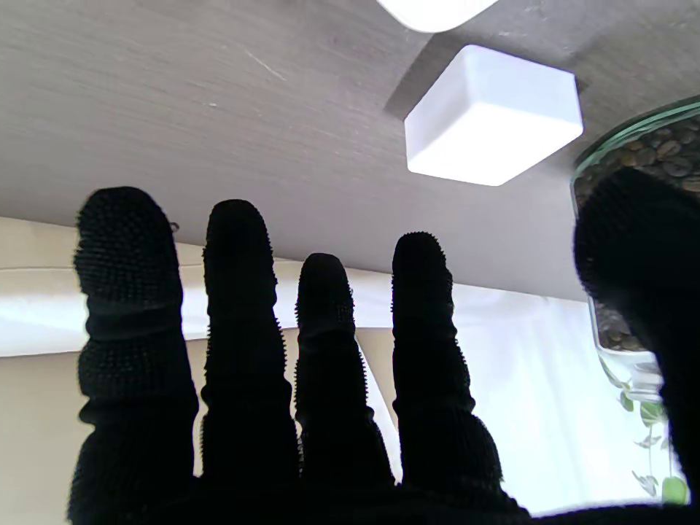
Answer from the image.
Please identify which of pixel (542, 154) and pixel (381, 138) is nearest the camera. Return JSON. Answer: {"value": "pixel (542, 154)"}
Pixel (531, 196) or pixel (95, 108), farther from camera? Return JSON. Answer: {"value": "pixel (531, 196)"}
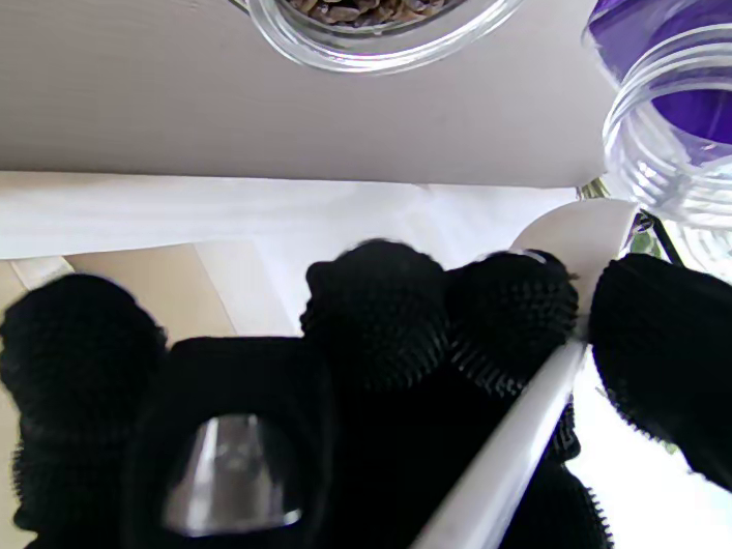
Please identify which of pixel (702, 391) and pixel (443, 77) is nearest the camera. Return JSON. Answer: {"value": "pixel (702, 391)"}
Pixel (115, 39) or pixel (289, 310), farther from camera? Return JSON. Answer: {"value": "pixel (289, 310)"}
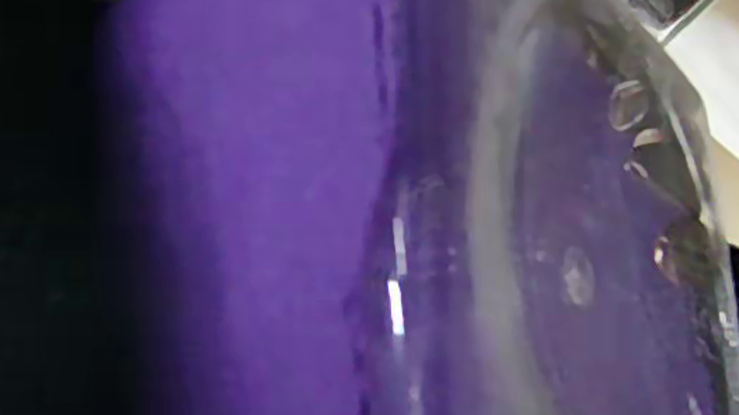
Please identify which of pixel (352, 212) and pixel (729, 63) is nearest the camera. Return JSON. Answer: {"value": "pixel (352, 212)"}
